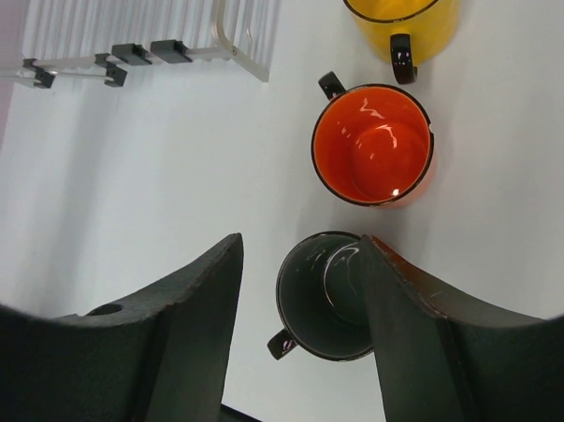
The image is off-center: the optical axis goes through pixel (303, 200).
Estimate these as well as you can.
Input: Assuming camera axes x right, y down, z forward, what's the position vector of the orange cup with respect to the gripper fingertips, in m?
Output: 0.062, -0.071, 0.175
